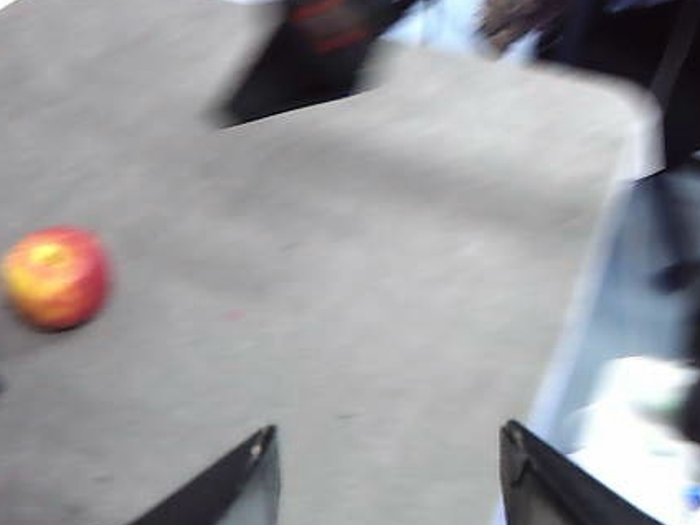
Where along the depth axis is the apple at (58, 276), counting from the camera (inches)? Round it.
22
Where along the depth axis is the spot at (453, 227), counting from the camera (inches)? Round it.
27
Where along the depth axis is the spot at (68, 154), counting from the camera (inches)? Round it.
30
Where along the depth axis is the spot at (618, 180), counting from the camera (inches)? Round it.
28
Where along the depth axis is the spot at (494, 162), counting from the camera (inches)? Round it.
29
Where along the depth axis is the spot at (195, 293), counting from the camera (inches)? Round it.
24
